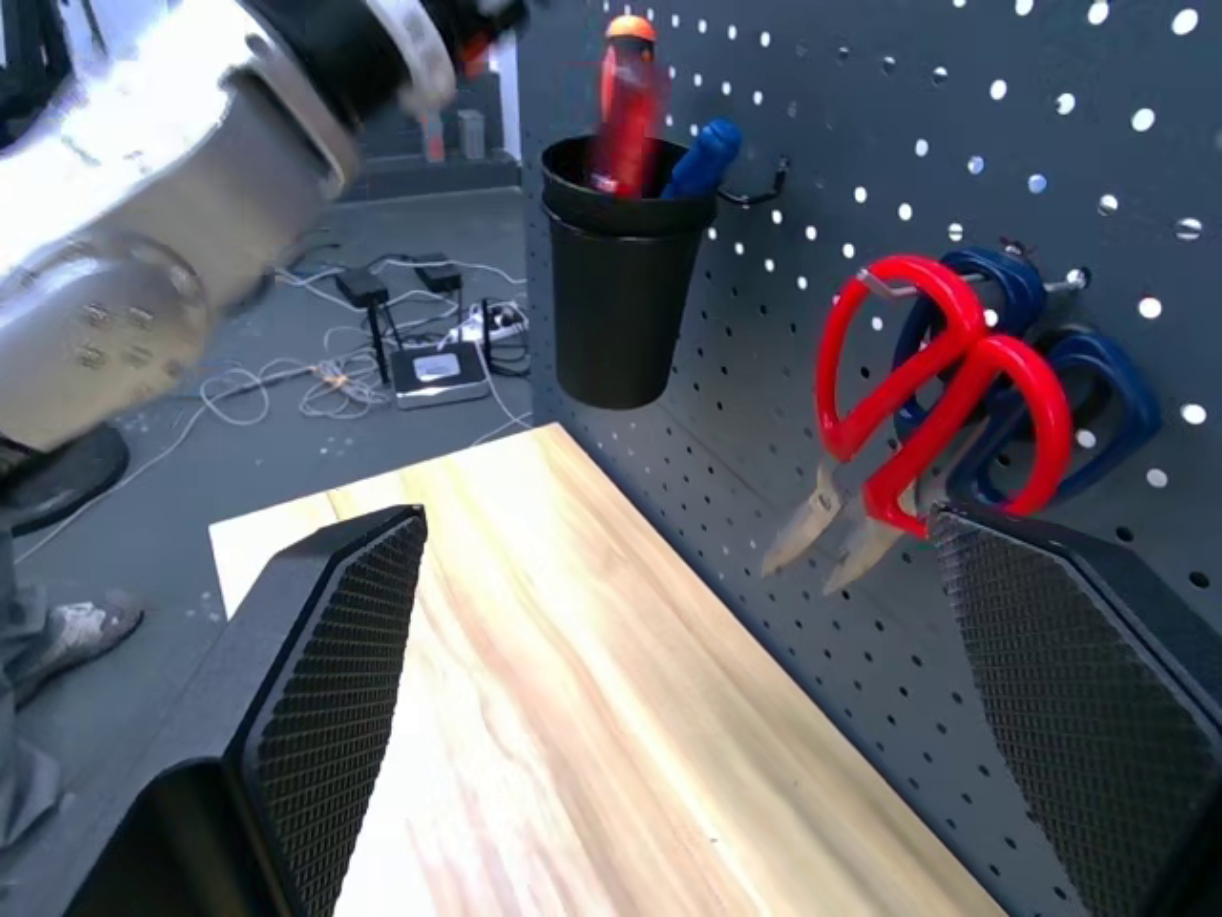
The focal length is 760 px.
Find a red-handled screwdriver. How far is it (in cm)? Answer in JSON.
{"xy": [623, 115], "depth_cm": 30.0}
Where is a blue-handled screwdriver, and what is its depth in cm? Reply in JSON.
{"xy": [705, 153], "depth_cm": 29.5}
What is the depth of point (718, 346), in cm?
40.8
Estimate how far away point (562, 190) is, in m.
0.30
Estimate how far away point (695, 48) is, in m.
0.35
